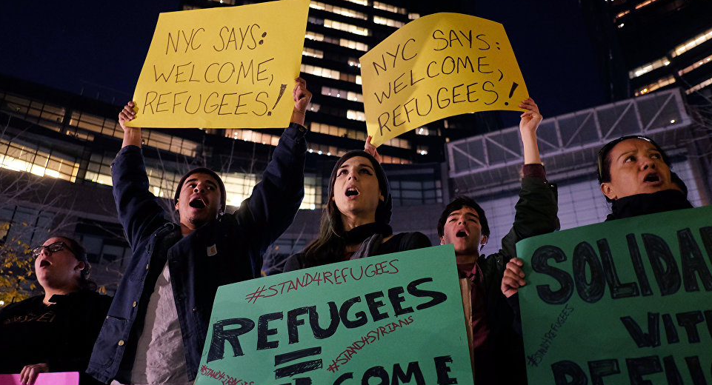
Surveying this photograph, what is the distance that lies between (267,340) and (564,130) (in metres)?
29.8

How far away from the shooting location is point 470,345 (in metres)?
1.70

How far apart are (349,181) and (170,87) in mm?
1680

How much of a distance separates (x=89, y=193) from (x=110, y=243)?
4.13 m

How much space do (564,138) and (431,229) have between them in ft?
36.6

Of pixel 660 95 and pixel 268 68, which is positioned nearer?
pixel 268 68

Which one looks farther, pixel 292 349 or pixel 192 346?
pixel 192 346

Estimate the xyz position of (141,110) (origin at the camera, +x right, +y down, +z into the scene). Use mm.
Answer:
(-1584, -606, 3470)

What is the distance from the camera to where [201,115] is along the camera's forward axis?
3324 mm

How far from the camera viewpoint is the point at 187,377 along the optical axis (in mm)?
2388

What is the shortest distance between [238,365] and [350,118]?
232ft

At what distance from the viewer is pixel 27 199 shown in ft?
87.9

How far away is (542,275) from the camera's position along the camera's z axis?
1942 millimetres

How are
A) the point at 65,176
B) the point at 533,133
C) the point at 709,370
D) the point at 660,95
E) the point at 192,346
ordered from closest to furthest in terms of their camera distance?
the point at 709,370, the point at 192,346, the point at 533,133, the point at 660,95, the point at 65,176

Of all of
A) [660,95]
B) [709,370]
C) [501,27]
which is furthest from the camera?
[660,95]

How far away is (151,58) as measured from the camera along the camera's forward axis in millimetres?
3673

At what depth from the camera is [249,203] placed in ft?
10.4

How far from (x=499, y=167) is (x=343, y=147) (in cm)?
4065

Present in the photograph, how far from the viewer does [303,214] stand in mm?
33507

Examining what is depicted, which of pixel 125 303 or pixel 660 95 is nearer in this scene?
pixel 125 303

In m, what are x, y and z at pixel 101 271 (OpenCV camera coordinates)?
(-15.87, 4.91, 29.27)

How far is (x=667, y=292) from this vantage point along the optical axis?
1759 millimetres

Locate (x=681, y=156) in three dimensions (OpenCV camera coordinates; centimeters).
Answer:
(1861, -206, 2686)
